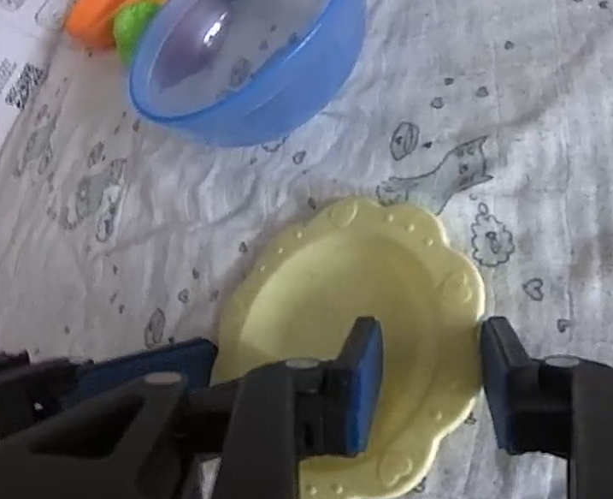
yellow plate (x, y)	(339, 294)
viewer distance to the point at (569, 55) (inches)	7.6
